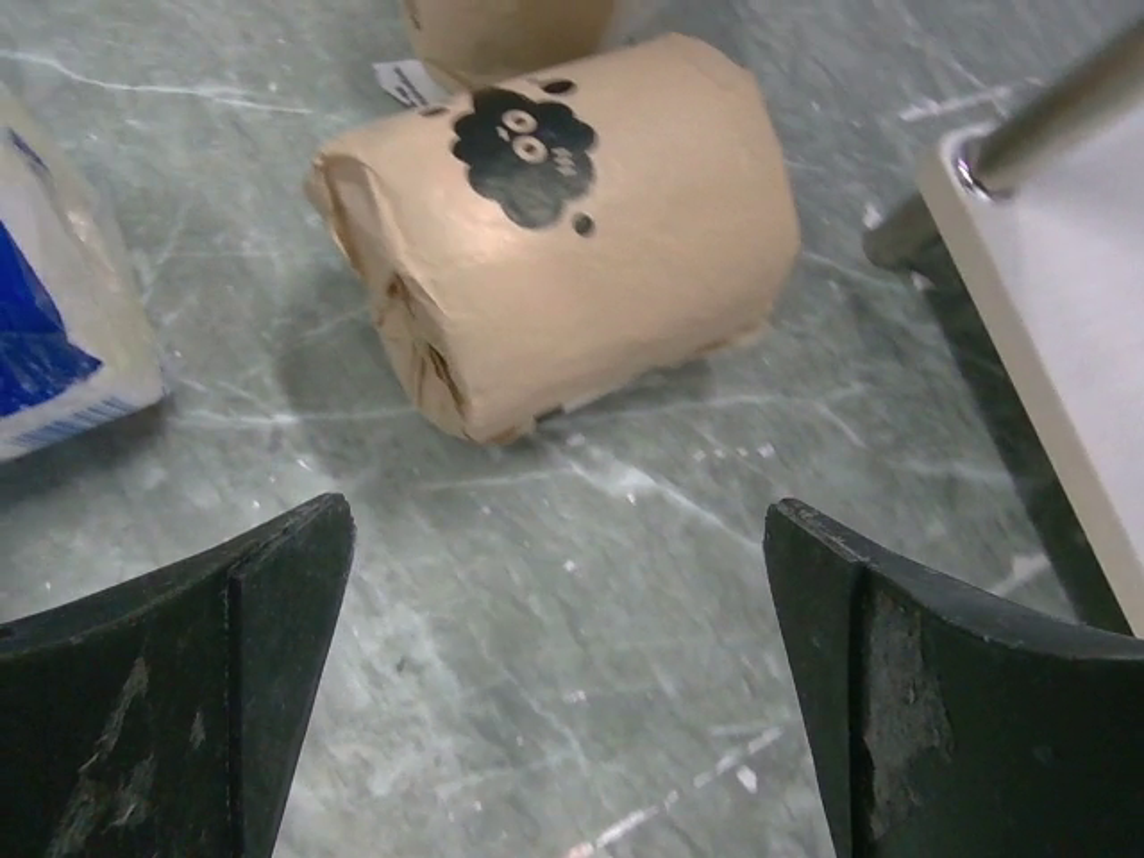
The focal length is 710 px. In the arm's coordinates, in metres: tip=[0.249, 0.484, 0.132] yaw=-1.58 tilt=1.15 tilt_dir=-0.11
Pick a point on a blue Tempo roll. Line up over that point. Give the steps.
Blue Tempo roll: at (54, 306)
Spot straight below the gripper: (507, 548)
Offset right in the picture: about -0.120 m
Offset up in the picture: about 0.047 m
Picture right, in the arm's axes = (cos(yaw), sin(yaw)) = (cos(-1.58), sin(-1.58)) = (-0.009, -1.000)
Picture up, in the arm's axes = (-sin(yaw), cos(yaw)) = (1.000, -0.009)
Move = offset right * picture right + offset up * picture up = -0.120 * (-0.009, -1.000) + 0.047 * (1.000, -0.009) = (0.048, 0.120) m
New position = tip + move = (0.249, 0.484) + (0.048, 0.120) = (0.297, 0.604) m
Distance to move = sqrt(0.048^2 + 0.120^2) = 0.129 m
Already lined up (within 0.02 m)? 0.129 >= 0.02, so no
